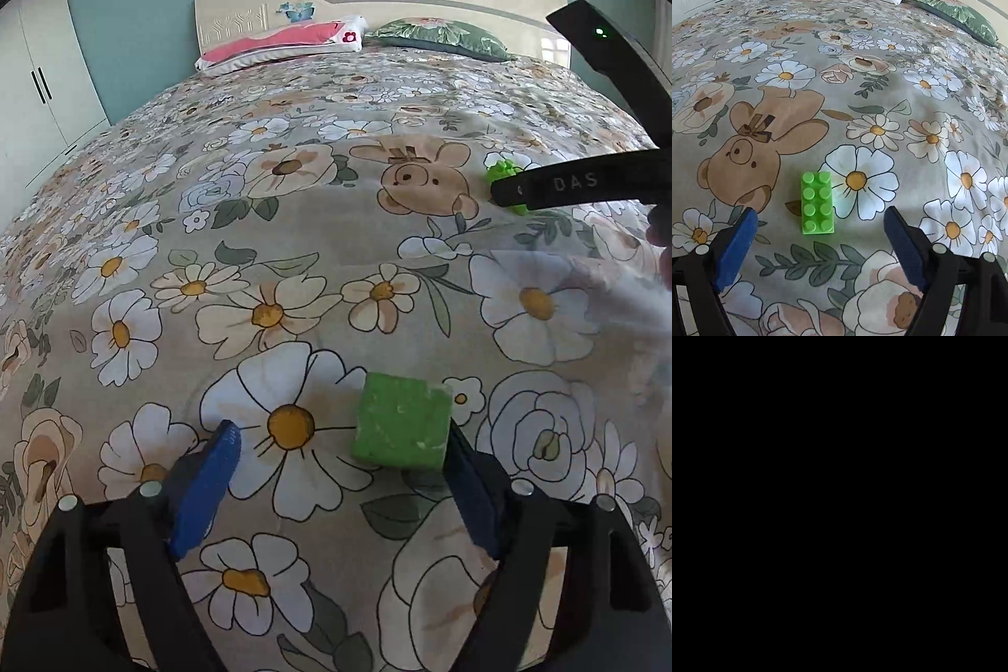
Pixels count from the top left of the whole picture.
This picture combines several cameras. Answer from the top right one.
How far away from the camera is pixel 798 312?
0.313 feet

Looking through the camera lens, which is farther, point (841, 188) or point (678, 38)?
point (678, 38)

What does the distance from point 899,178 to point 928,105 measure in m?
0.127

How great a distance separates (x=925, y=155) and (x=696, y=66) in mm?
378

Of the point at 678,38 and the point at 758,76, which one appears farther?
the point at 678,38

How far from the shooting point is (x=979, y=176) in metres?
0.173

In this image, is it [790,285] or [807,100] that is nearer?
[790,285]

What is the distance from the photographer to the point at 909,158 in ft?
0.552

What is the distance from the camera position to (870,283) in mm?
111

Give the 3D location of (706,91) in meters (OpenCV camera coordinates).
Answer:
(-0.174, -0.102, 0.197)

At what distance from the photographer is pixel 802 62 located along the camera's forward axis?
248 mm

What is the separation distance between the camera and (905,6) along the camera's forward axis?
0.671 metres

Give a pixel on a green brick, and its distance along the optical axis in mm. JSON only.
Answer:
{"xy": [817, 203], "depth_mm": 125}

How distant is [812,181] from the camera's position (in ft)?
0.417

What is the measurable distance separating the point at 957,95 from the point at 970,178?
0.164 metres

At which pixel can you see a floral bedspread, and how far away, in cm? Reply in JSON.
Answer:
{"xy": [931, 105], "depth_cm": 22.2}

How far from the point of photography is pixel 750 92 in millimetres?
199

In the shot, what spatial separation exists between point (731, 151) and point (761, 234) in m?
0.080

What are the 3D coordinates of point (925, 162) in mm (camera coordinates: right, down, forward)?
(80, -5, 169)
